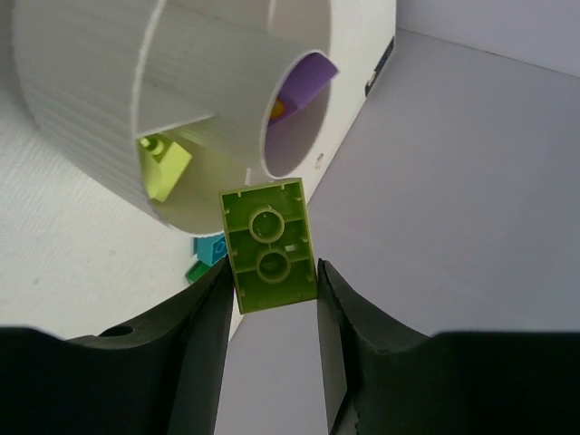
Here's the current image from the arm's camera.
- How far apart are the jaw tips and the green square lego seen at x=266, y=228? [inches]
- Something like 0.8 inches.
